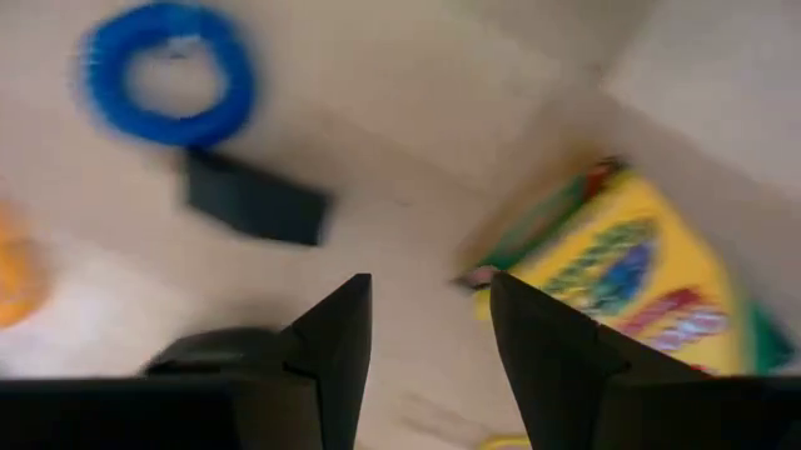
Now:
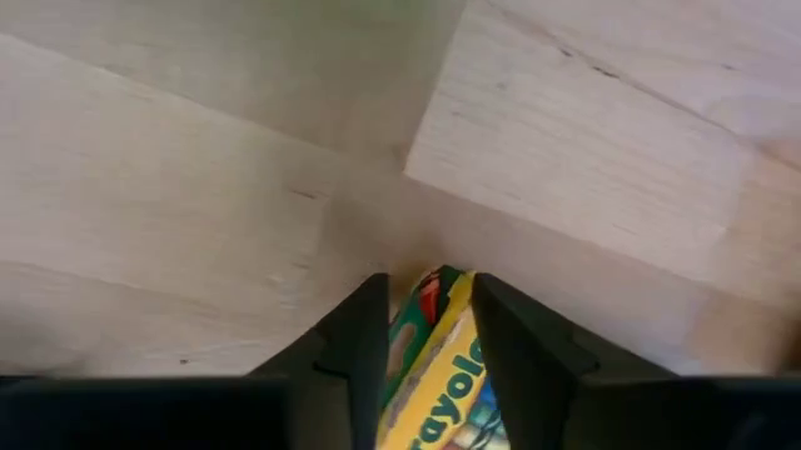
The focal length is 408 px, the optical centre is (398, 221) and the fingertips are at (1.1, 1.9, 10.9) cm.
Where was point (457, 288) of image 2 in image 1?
[617, 180]
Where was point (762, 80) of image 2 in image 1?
out of view
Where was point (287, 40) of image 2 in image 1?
out of view
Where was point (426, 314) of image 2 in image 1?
[586, 191]
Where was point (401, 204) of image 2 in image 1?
[593, 112]
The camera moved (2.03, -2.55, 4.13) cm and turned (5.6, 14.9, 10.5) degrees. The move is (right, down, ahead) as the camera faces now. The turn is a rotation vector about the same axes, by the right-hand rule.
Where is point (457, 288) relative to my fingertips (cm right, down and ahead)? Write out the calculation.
Same point in image 1: (617, 180)
Lens distortion: small
Corrected for the turn = (617, 180) rotated by (-5.6, -14.9, -10.5) degrees = (488, 196)
Shift in y = 196 − 288 = -92 px
Pixels from centre = 196 − 221 = -25 px
Depth = (focal length × move down − pixels from centre × move ahead) / shift = (408 × (-2.55) − (-25) × 4.13) / (-92) = (-1040.4 − (-103.25)) / (-92) = -937.15 / (-92) = 10.2 cm
Right of the camera = (x − centre x) × depth / focal length = (457 − 398) × 10.2 / 408 = 1.5 cm
Down from the camera = (y − centre y) × depth / focal length = (288 − 221) × 10.2 / 408 = 1.7 cm
Offset = (right, down, depth) − fingertips = (1.5, 1.7, 10.2) − (1.1, 1.9, 10.9) = (0.4, -0.2, -0.7) cm
Between the fingers? yes
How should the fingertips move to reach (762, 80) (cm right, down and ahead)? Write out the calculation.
Same point in image 1: out of view, so can't triangulate
Estimated depth ≈ 12.3 cm
Right of the camera = (x − centre x) × depth / focal length = (762 − 398) × 12.3 / 408 = 11.0 cm
Down from the camera = (y − centre y) × depth / focal length = (80 − 221) × 12.3 / 408 = -4.3 cm
Offset = (right, down, depth) − fingertips = (11.0, -4.3, 12.3) − (1.1, 1.9, 10.9) = (9.9, -6.2, 1.4) cm
Between the fingers? no
